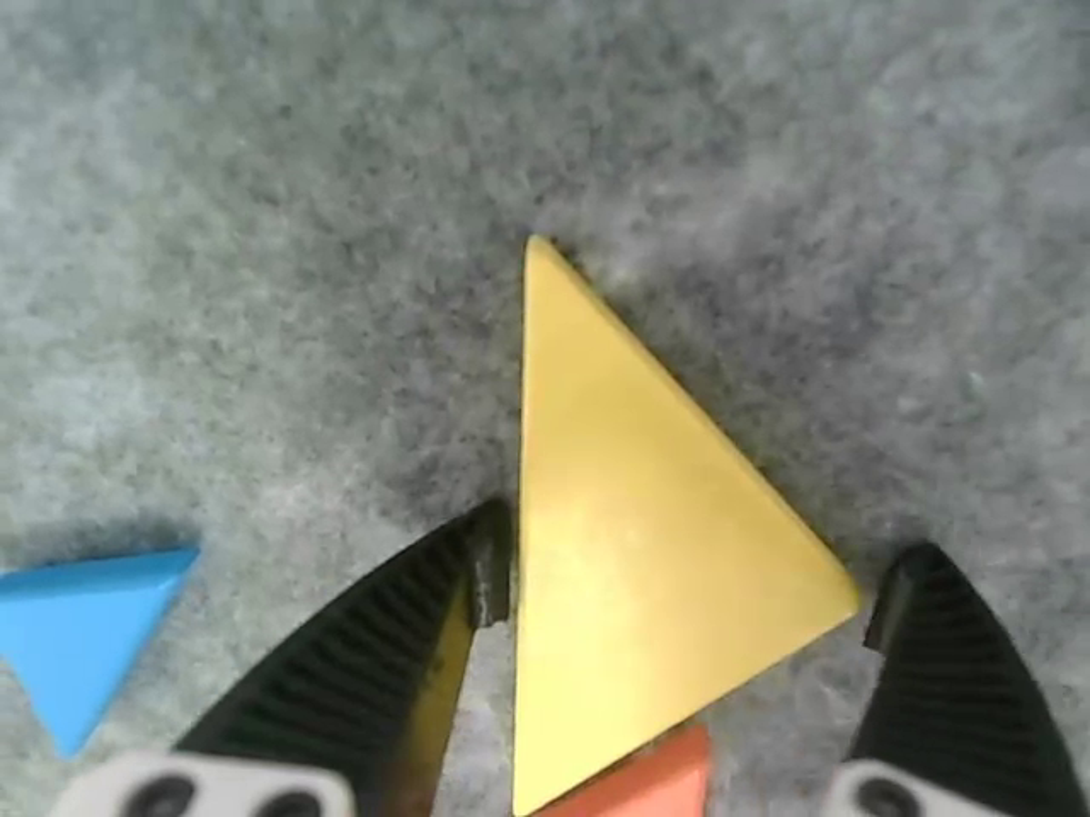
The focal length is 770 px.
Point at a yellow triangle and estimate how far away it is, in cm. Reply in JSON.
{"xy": [671, 574], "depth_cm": 10.9}
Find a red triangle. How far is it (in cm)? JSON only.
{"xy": [659, 782], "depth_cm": 12.8}
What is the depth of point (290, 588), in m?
0.125
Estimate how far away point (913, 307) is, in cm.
9.8
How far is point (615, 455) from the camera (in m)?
0.103
